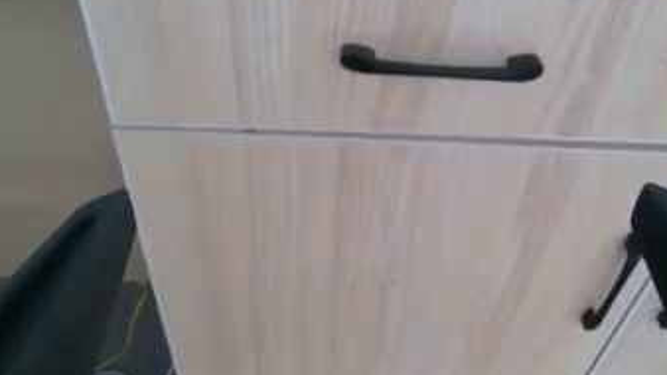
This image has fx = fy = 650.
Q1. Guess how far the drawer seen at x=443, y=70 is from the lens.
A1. roughly 36.9 cm

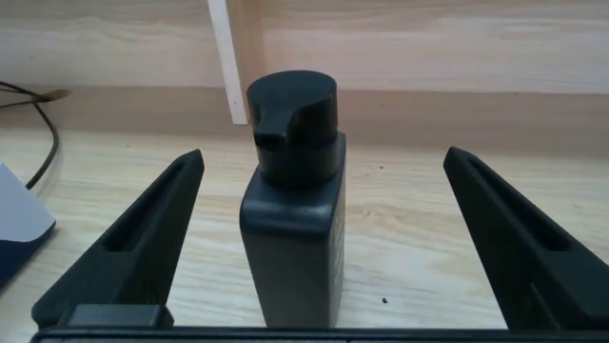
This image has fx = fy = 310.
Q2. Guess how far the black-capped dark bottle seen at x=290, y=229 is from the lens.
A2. roughly 11.1 cm

